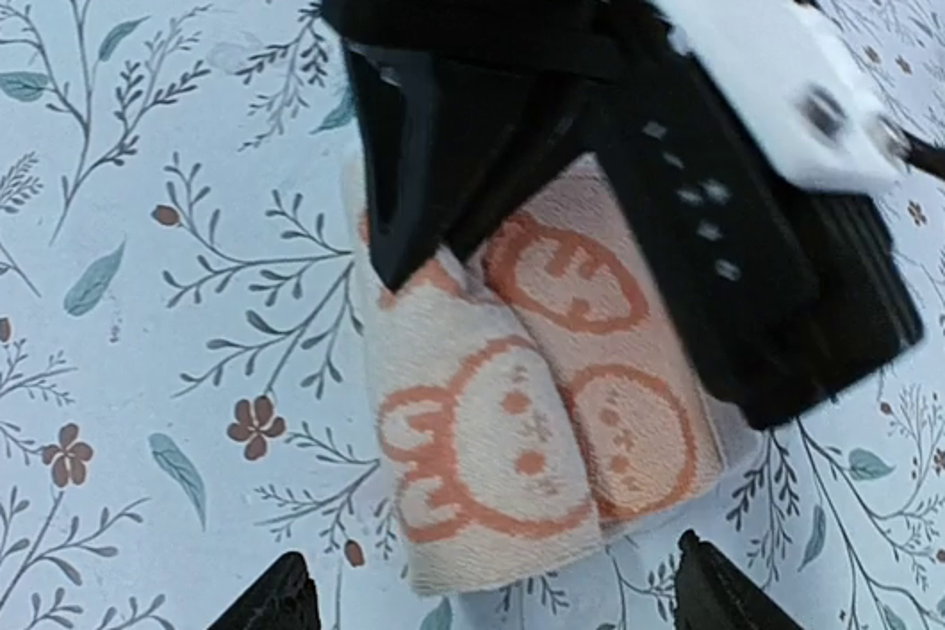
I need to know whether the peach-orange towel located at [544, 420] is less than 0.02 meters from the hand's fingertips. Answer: no
